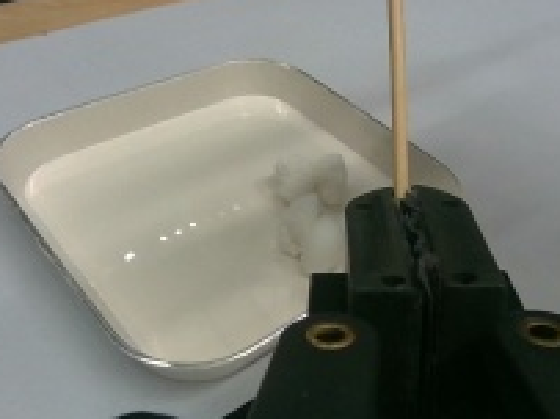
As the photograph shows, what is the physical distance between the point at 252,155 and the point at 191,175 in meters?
0.031

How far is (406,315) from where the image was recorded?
0.076 m

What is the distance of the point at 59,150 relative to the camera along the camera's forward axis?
274mm

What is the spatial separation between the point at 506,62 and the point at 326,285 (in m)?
0.334

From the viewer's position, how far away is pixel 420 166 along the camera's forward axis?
0.262 m

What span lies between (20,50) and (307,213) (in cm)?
21.0

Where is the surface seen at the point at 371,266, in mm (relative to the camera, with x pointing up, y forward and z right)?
(-8, 83, 13)

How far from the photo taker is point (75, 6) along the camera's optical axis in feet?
1.456

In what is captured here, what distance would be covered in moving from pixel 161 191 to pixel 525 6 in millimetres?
330

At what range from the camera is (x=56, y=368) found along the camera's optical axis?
20.0cm

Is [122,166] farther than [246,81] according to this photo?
No

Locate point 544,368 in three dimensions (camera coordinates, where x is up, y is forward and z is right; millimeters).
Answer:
(-18, 64, 30)

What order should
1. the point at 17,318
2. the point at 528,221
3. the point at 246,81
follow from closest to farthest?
the point at 17,318, the point at 528,221, the point at 246,81

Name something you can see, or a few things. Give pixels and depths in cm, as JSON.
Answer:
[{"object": "tray", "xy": [175, 125], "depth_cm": 29.9}]

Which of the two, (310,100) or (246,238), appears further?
(310,100)

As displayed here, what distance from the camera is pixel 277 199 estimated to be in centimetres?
26.2

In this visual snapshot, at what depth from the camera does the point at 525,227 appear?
25.5cm

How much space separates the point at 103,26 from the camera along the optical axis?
1.247ft
